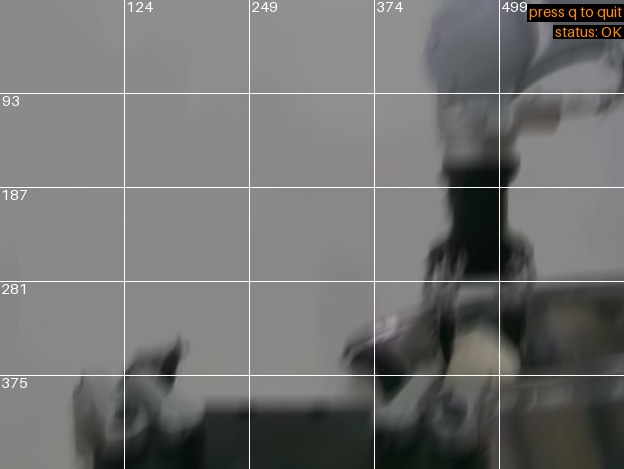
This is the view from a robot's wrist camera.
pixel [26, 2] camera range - 0.613 m.
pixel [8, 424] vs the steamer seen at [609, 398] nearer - The steamer seen at [609, 398].
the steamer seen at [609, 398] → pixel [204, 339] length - 0.496 m.
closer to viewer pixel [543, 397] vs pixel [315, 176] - Pixel [543, 397].
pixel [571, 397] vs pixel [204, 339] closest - Pixel [571, 397].
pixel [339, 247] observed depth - 0.722 m.
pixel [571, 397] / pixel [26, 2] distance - 0.728 m.
